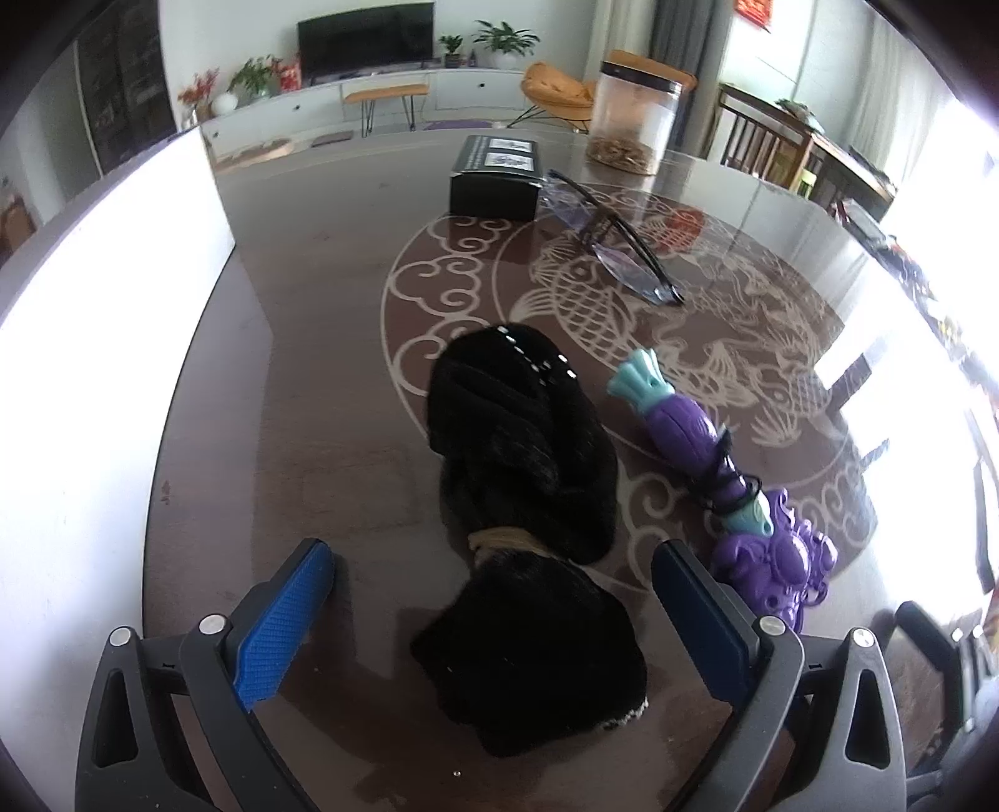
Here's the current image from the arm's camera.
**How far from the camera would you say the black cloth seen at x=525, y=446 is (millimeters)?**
92 millimeters

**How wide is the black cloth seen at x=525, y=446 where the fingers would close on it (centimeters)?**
4.5 centimeters

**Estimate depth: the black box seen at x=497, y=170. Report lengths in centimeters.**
20.4 centimeters

